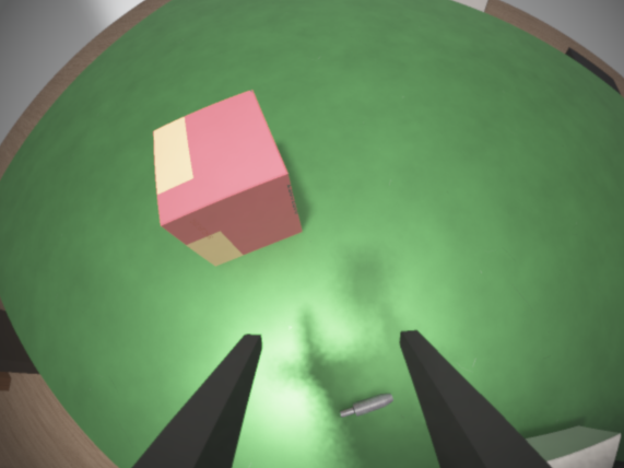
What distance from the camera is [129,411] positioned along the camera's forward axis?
0.582 ft

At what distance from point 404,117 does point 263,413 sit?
30.4cm

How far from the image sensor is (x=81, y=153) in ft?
0.95

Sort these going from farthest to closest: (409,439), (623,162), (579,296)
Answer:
(623,162), (579,296), (409,439)

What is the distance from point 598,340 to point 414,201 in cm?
25.6

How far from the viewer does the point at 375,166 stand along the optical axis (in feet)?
0.81

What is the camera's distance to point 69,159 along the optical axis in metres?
0.29

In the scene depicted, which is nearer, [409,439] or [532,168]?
[409,439]

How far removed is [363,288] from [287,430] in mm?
125

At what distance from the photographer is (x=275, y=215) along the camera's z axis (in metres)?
0.19

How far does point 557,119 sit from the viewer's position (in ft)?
0.87

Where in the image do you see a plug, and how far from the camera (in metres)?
[367, 405], 0.168 metres

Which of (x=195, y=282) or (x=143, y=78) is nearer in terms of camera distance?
(x=195, y=282)

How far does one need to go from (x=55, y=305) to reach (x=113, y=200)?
14.2 centimetres

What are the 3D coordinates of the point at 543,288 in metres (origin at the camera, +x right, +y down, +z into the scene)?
(0.212, 0.053, 0.193)

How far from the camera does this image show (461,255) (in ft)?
0.69

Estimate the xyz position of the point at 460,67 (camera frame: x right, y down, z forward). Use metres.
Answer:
(0.206, -0.231, 0.303)

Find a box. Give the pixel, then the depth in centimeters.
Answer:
(223,182), 14.8 centimeters

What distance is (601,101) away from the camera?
287 mm
